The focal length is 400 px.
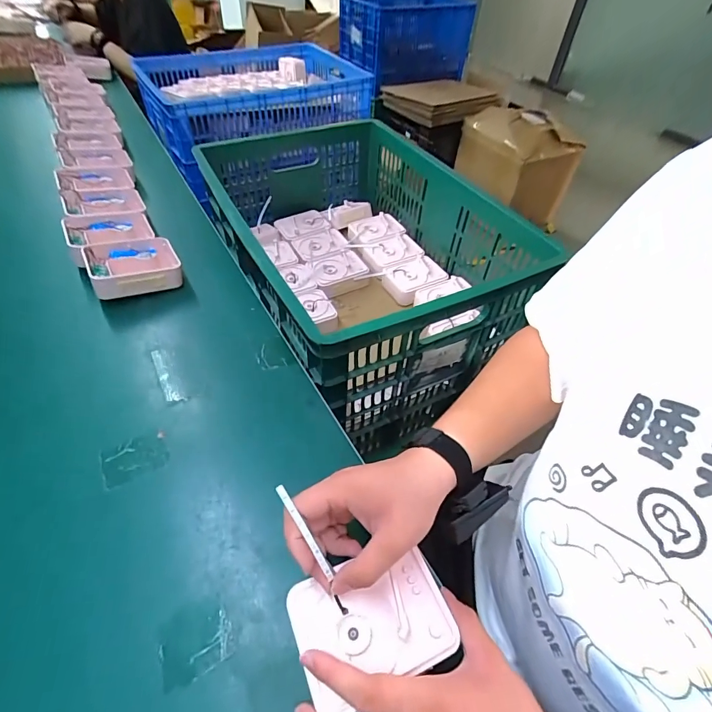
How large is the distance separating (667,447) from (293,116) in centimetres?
132.7

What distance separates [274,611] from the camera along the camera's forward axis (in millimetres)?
365

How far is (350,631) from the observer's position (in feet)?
1.078

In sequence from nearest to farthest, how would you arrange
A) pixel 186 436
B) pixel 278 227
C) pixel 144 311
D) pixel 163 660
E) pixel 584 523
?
1. pixel 584 523
2. pixel 163 660
3. pixel 186 436
4. pixel 144 311
5. pixel 278 227

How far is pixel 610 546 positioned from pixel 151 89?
1315 millimetres

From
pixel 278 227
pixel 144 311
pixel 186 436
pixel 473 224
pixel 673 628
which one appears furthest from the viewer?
pixel 278 227

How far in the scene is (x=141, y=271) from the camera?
599 mm

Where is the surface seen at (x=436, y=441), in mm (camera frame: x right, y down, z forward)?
(76, 80, 374)

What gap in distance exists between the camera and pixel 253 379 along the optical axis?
54.8 centimetres

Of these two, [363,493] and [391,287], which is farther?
[391,287]

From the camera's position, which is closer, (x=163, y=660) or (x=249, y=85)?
(x=163, y=660)

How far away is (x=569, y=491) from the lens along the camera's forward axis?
0.314 m

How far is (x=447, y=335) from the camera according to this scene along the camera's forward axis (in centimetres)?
62.6

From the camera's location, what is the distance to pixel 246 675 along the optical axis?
13.20 inches

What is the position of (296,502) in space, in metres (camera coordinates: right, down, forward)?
(-0.050, 0.123, 0.334)

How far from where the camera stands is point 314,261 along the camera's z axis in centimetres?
89.1

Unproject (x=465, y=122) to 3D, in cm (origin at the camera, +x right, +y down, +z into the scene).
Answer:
(54.0, -114.9, 196.8)

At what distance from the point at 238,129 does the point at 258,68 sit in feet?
1.375

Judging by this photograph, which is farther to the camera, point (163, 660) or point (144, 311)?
point (144, 311)

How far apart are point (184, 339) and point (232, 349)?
0.072 meters

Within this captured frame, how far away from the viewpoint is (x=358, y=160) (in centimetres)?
102.6

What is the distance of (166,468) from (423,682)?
0.331 m

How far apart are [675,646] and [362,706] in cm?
20.4
